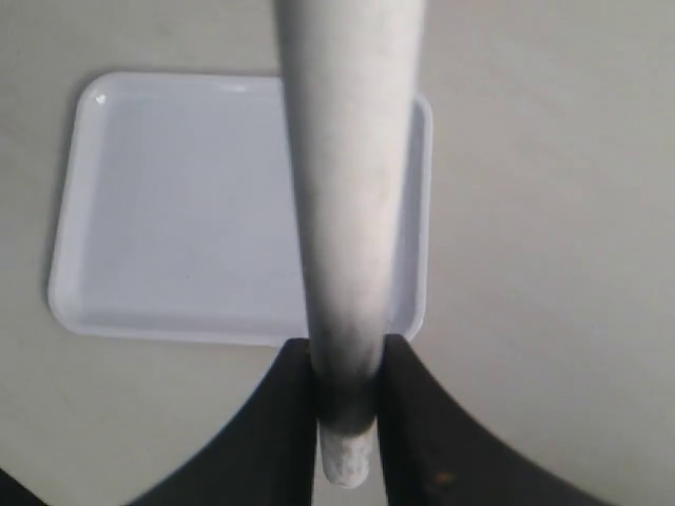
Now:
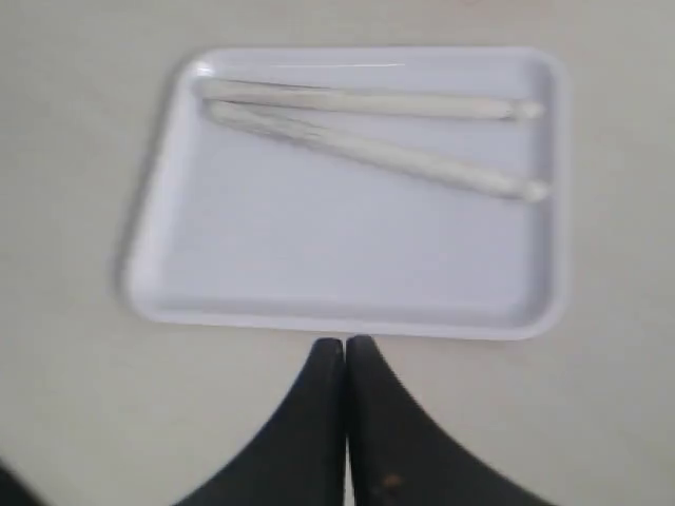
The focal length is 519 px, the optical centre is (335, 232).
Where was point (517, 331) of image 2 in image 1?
hidden
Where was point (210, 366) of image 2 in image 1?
[129, 367]
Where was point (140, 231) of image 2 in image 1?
[60, 251]
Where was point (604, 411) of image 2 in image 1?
hidden
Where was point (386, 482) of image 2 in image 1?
on the gripper
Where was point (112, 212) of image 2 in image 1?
[34, 233]
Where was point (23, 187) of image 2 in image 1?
out of view
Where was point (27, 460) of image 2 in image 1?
out of view
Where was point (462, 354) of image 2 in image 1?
hidden
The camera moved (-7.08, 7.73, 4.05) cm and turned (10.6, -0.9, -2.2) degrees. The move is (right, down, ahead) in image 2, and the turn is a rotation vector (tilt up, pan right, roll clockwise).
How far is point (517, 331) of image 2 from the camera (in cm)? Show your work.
Match in image 1: hidden, so can't triangulate
Depth by eye ≈ 30.2 cm
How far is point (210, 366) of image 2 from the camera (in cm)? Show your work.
Match in image 1: (129, 367)
Lens distortion: small
With the camera's turn undone = (129, 367) rotated by (-10.6, 0.9, 2.2) degrees = (118, 466)
Parallax in y = 466 - 366 = 100 px
Pixels from centre = 466 - 232 = 234 px
Depth = (focal length · move down - pixels from centre · move ahead) / parallax = (519 · 7.73 - 234 · 4.05) / 100 = (4011.87 - 947.7) / 100 = 3064.17 / 100 = 30.6 cm
